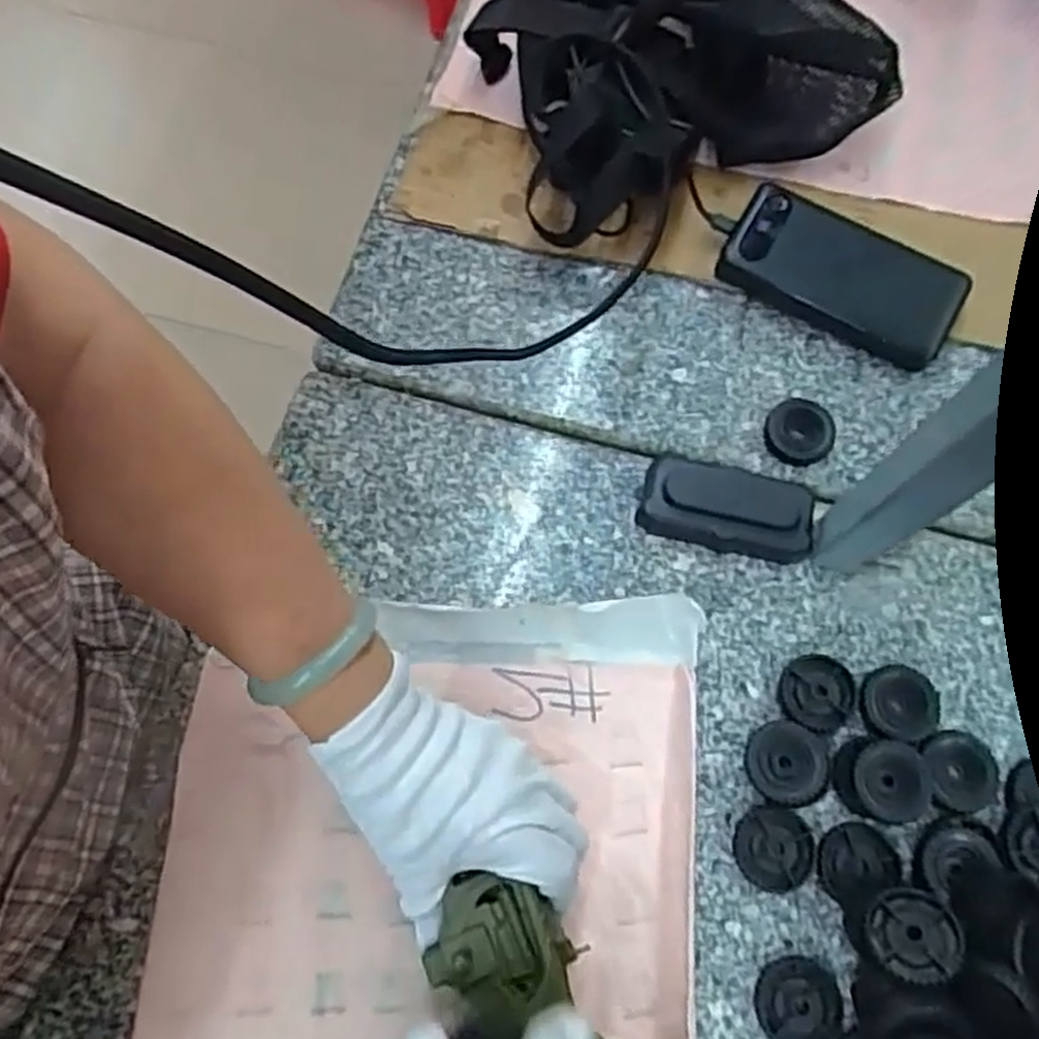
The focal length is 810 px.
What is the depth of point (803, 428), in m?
0.520
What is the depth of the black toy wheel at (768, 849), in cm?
45.0
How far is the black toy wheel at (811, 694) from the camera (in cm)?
47.8
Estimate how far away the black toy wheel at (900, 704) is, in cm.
47.5
